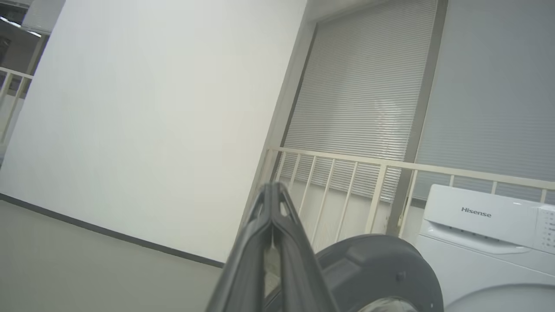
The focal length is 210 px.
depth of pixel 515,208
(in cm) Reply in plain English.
Estimated at 37.2 cm.
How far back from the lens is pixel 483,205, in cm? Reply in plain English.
Estimated at 40.1 cm.
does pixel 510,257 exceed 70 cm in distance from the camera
no
